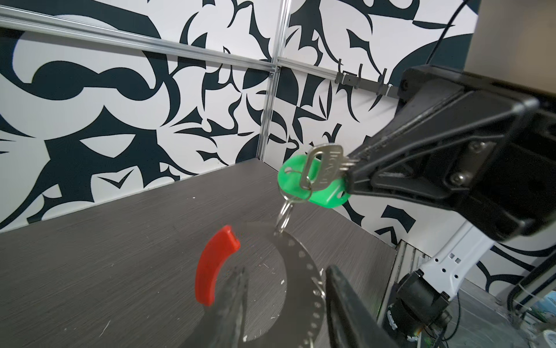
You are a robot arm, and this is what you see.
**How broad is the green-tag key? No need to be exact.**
About 3cm, judging by the image.

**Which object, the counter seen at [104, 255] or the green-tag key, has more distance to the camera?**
My answer is the counter.

